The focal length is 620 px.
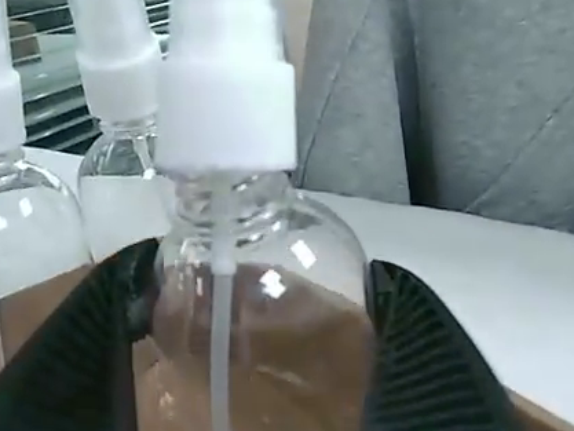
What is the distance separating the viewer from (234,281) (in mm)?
119

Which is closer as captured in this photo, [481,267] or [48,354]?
[48,354]

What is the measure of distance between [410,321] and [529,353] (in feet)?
0.499

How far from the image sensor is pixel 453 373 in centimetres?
9.6

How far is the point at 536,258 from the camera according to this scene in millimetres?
300

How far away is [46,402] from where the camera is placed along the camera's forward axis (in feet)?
0.288

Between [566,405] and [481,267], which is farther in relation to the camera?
[481,267]

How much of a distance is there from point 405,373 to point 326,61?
25.7cm

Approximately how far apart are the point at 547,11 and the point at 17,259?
0.746 feet

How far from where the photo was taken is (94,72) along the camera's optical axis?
6.72 inches

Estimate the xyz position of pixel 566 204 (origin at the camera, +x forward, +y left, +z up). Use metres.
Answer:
(0.304, -0.134, 0.005)

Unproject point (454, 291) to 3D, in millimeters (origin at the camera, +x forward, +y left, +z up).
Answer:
(280, -74, -33)

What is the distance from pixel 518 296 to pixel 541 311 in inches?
0.51

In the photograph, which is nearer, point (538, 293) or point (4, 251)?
point (4, 251)

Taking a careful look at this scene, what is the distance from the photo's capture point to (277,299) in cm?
12.0

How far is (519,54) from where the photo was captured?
0.903 ft

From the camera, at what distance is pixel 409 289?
0.118 metres

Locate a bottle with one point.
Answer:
[252,338]
